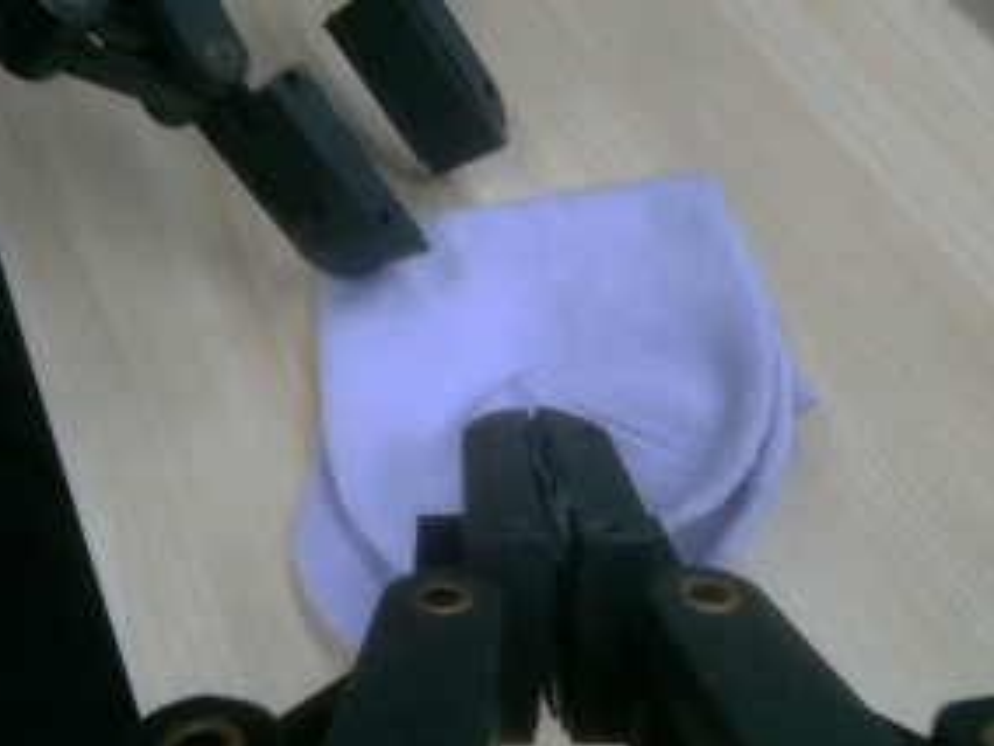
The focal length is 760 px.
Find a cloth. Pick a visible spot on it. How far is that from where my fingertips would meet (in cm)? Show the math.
Where the fingertips would meet: pixel (516, 478), depth: about 11.2 cm
Cloth: pixel (558, 299), depth: about 14.8 cm
Forward = object depth - fingertip depth = 14.8 - 11.2 = 3.6 cm
Right of the fingertips: about 1.1 cm
Down from the fingertips: about -3.2 cm
Distance = sqrt(forward^2 + right^2 + down^2) = sqrt(3.6^2 + 1.1^2 + (-3.2)^2) = 4.9 cm
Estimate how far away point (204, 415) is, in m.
0.159
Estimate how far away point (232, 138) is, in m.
0.139
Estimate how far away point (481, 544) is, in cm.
7.6
